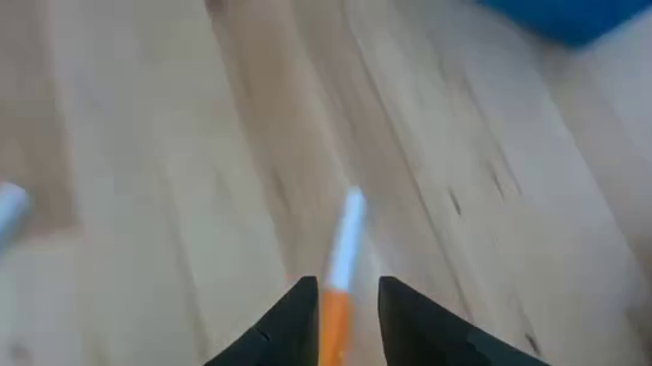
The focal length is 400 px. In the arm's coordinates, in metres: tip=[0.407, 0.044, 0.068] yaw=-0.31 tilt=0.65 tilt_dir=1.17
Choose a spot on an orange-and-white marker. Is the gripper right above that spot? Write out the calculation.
Orange-and-white marker: at (344, 244)
Going straight down, the gripper lands at: (324, 306)
Gap right in the picture ≈ 0.010 m
Gap up in the picture ≈ 0.029 m
Picture right, in the arm's axes = (cos(yaw), sin(yaw)) = (cos(-0.31), sin(-0.31)) = (0.952, -0.305)
Picture up, in the arm's axes = (-sin(yaw), cos(yaw)) = (0.305, 0.952)
Move = gap right × picture right + gap up × picture up = 0.010 × (0.952, -0.305) + 0.029 × (0.305, 0.952) = (0.018, 0.025) m
Target = tip + move = (0.407, 0.044) + (0.018, 0.025) = (0.425, 0.069) m
Distance to move = √(0.018² + 0.025²) = 0.031 m
Lined up (within 0.02 m)? 0.031 ≥ 0.02, so no
